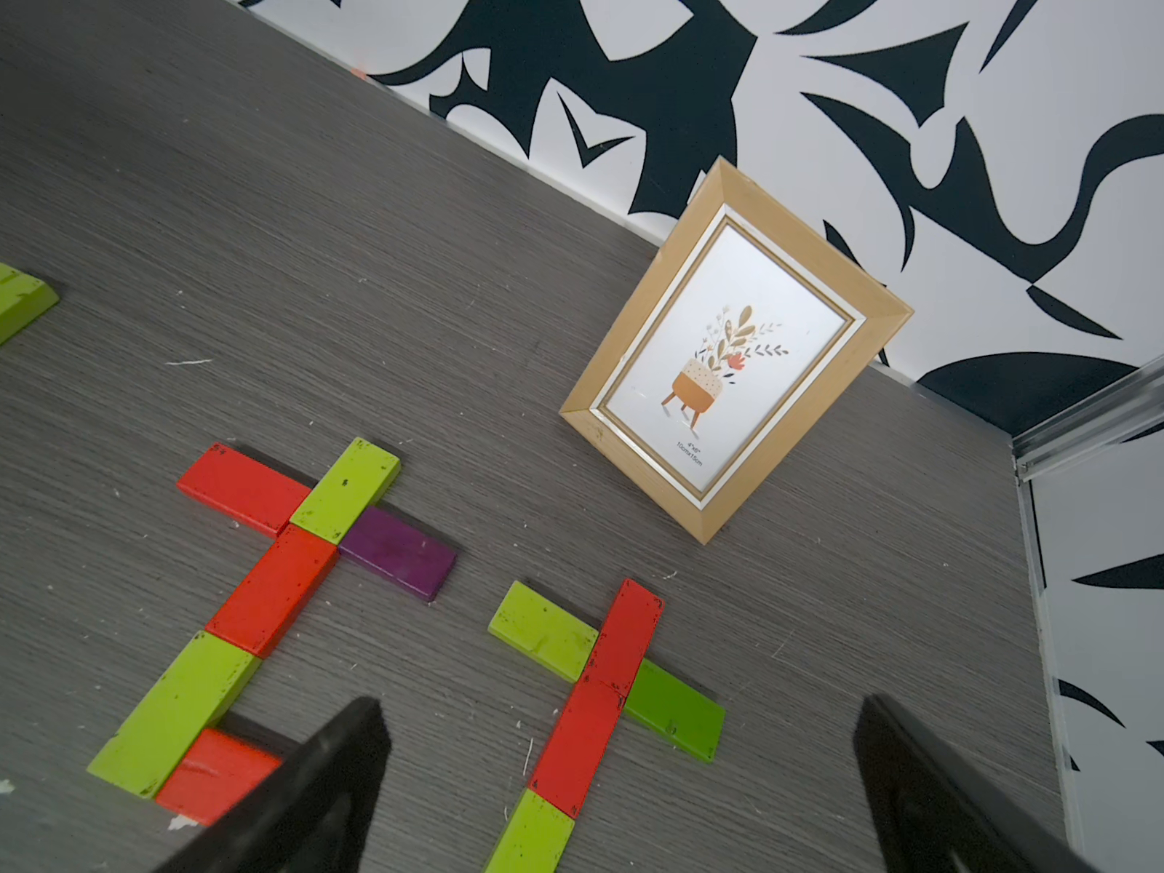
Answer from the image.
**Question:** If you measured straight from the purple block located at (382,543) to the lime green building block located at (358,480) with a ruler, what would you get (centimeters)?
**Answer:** 4.1 cm

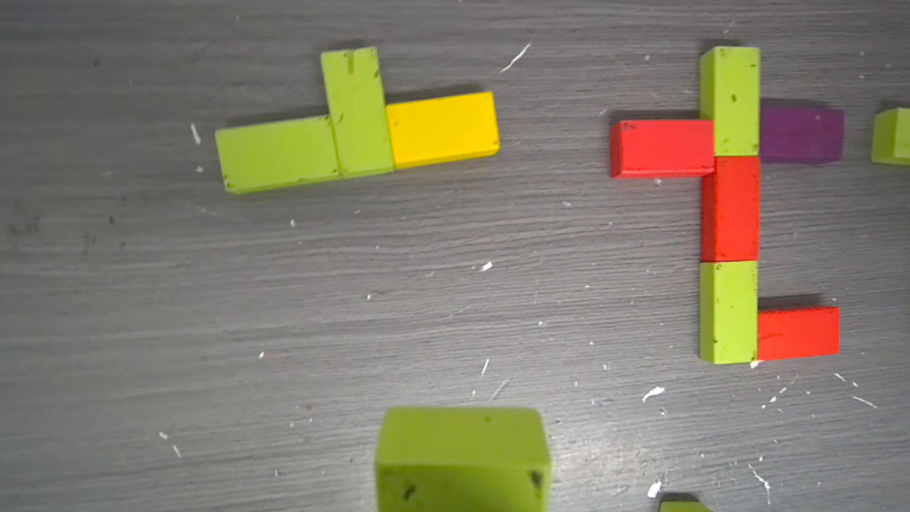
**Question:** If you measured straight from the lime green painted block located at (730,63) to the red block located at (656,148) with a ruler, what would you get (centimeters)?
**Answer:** 6.5 cm

